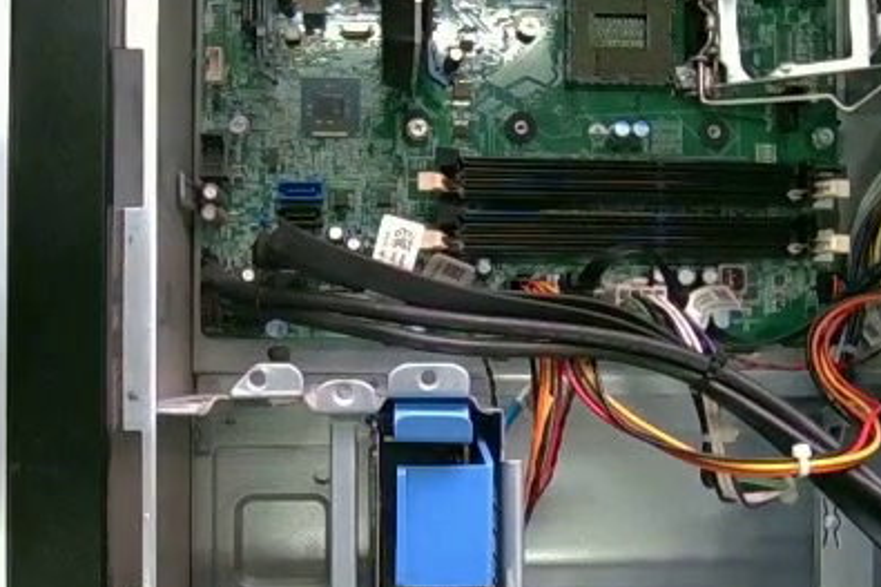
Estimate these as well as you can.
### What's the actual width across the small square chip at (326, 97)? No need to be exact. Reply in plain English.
The estimated width of the small square chip at (326, 97) is 2cm.

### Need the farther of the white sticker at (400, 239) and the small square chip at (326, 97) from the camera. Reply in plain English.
Between the white sticker at (400, 239) and the small square chip at (326, 97), the object deeper in the scene is the small square chip.

